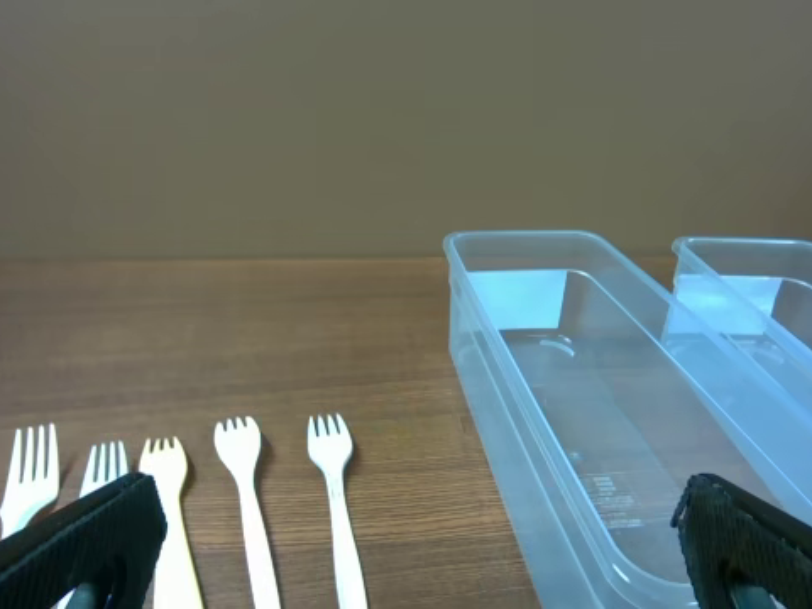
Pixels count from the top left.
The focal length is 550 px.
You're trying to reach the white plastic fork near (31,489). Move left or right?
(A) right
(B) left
(B)
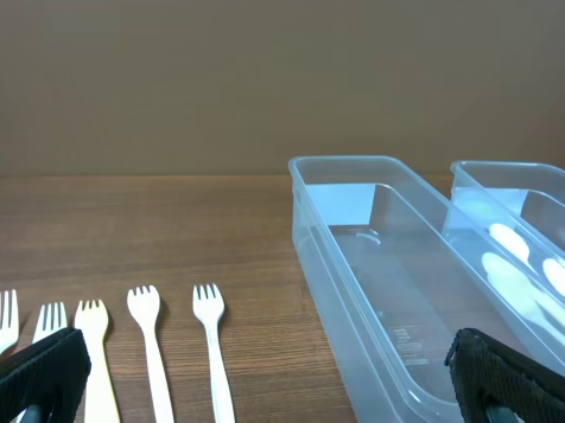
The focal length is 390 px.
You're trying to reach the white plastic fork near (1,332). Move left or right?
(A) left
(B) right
(A)
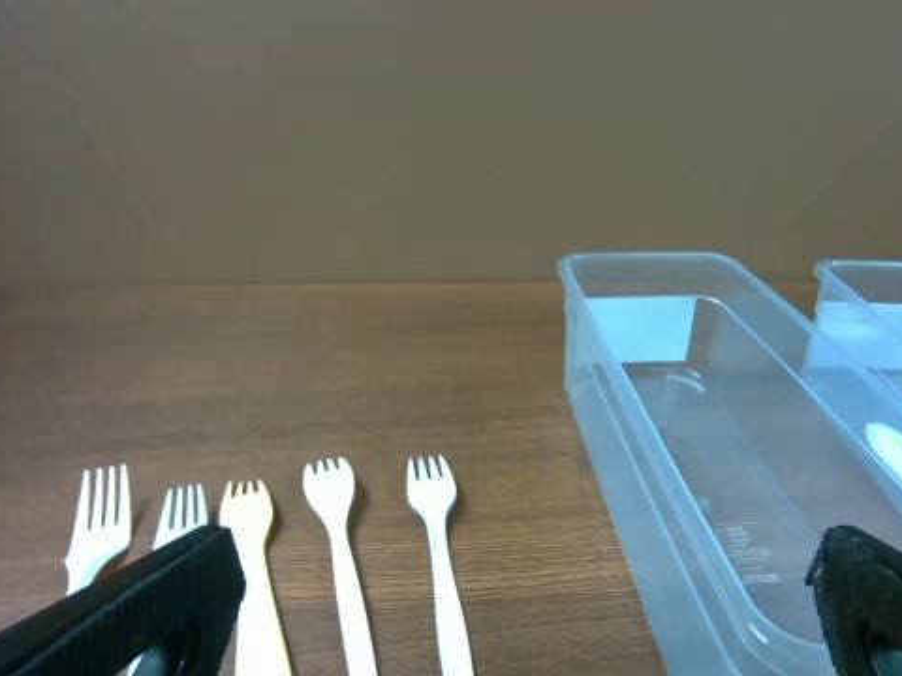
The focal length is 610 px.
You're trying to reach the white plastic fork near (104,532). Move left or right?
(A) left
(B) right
(A)
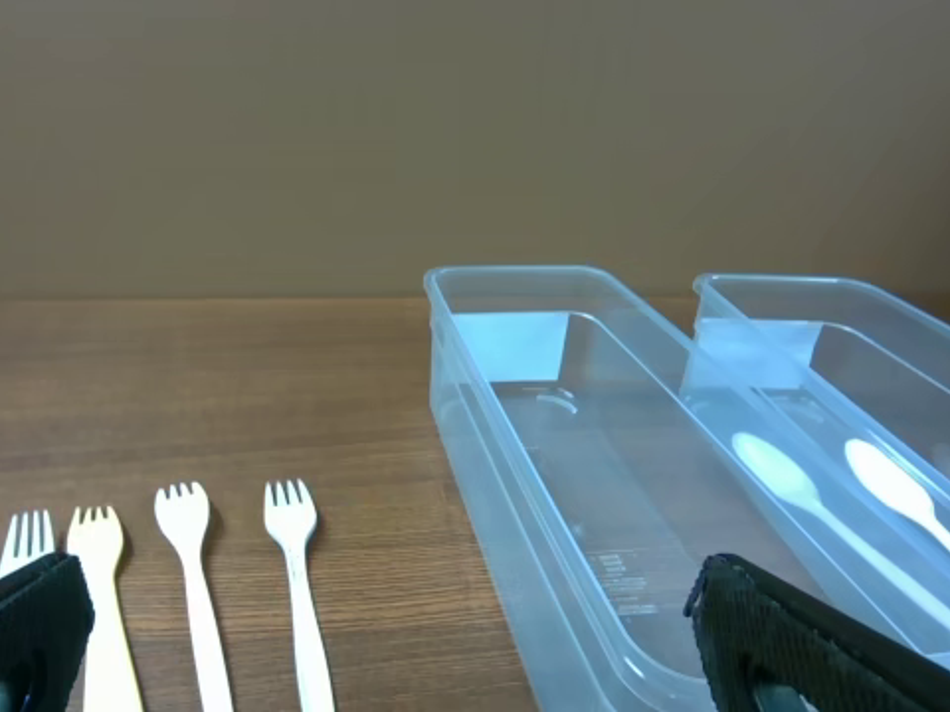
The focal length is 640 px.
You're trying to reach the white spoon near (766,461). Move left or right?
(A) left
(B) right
(B)
